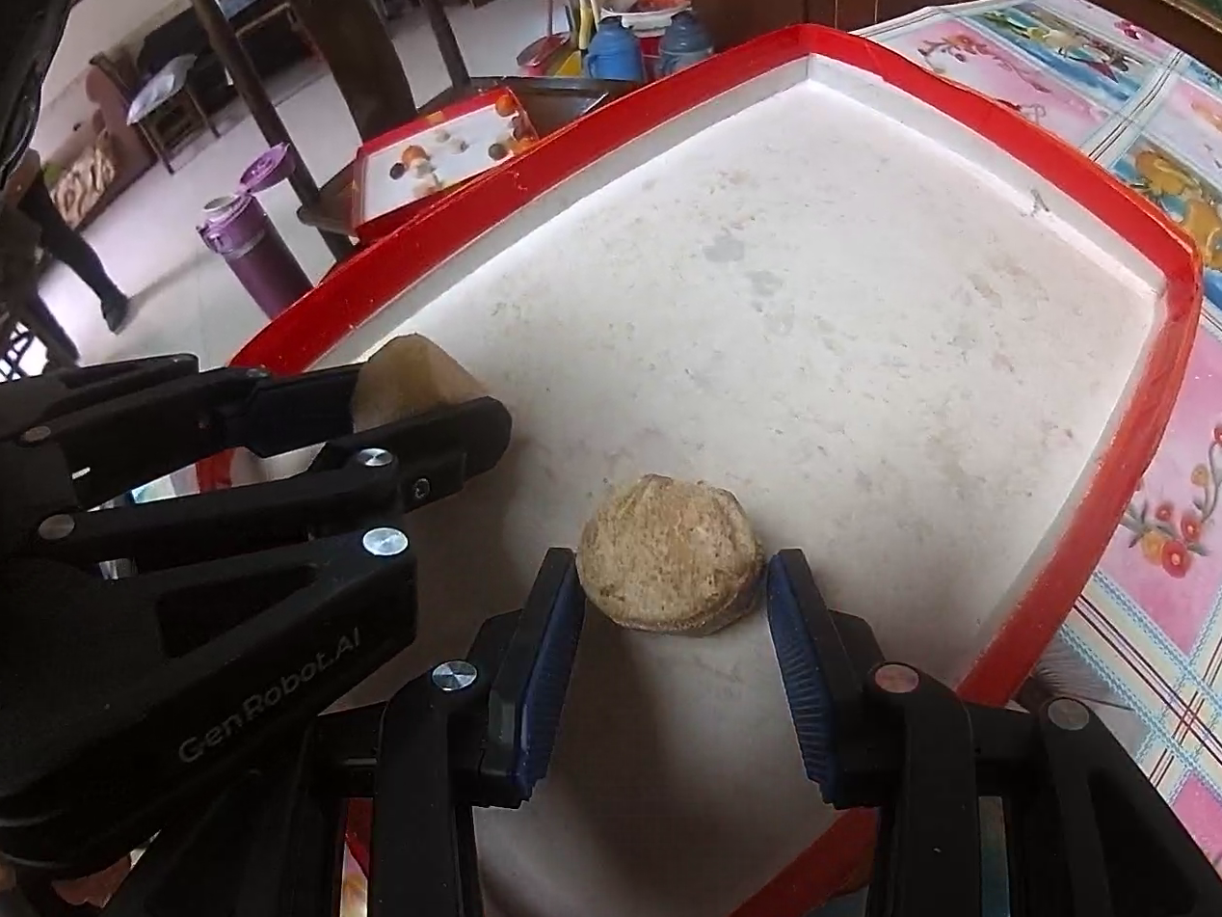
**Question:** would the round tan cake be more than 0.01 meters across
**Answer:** yes

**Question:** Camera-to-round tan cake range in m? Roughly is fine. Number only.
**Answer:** 0.11

